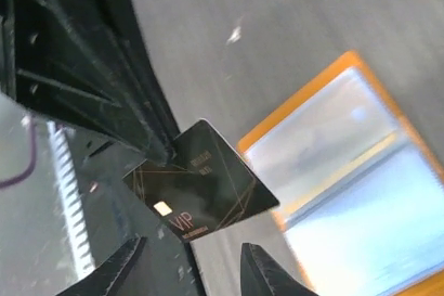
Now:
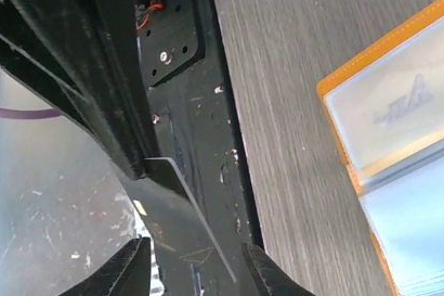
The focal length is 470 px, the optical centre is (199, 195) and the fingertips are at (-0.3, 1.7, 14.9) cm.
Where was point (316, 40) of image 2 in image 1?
[233, 108]
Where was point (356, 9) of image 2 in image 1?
[262, 81]
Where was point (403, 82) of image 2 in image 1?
[305, 136]
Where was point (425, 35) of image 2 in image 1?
[317, 98]
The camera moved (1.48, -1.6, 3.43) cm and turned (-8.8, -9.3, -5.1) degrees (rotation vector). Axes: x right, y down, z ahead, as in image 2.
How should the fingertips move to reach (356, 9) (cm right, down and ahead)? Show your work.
Match in image 1: (262, 81)
Lens distortion: small
Without the rotation = (262, 81) rotated by (8.8, 9.3, 5.1) degrees = (362, 5)
Parallax in x = 362 − 356 = 6 px, too small to triangulate
Depth ≈ 28.4 cm
Right of the camera ≈ 9.6 cm
Down from the camera ≈ -11.4 cm
Offset = (right, down, depth) − fingertips = (9.6, -11.4, 28.4) − (-0.3, 1.7, 14.9) = (9.9, -13.1, 13.5) cm
If I closed now, would that point be between the fingertips? no
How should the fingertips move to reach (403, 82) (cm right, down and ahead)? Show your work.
Match in image 1: (305, 136)
Lens distortion: small
Without the rotation = (305, 136) rotated by (8.8, 9.3, 5.1) degrees = (403, 69)
Parallax in y = 69 − 82 = -13 px
Pixels from centre = 69 − 195 = -126 px
Depth = (focal length × move down − pixels from centre × move ahead) ÷ parallax = (470 × (-1.6) − (-126) × 3.43) ÷ (-13) = (-752 − (-432.18)) ÷ (-13) = -319.82 ÷ (-13) = 24.6 cm
Right of the camera = (x − centre x) × depth ÷ focal length = (403 − 199) × 24.6 ÷ 470 = 10.7 cm
Down from the camera = (y − centre y) × depth ÷ focal length = (82 − 195) × 24.6 ÷ 470 = -5.9 cm
Offset = (right, down, depth) − fingertips = (10.7, -5.9, 24.6) − (-0.3, 1.7, 14.9) = (11.0, -7.6, 9.7) cm
If I closed now, would that point be between the fingertips? no
